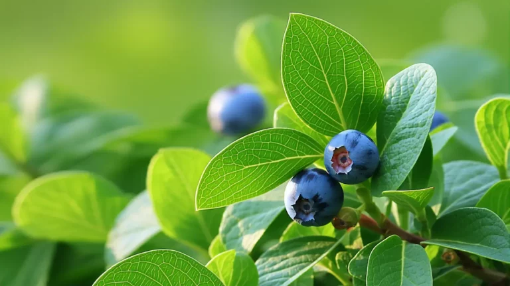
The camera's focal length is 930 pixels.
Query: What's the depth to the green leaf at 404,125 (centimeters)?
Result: Approx. 22.8 cm
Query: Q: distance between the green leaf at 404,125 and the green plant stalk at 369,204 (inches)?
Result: Approx. 0.9 in
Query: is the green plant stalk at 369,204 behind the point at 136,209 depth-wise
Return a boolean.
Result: False
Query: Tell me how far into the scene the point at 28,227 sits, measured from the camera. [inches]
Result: Approx. 13.1 in
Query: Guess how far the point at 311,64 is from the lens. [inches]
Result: Approx. 9.0 in
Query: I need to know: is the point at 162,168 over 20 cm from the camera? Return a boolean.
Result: True
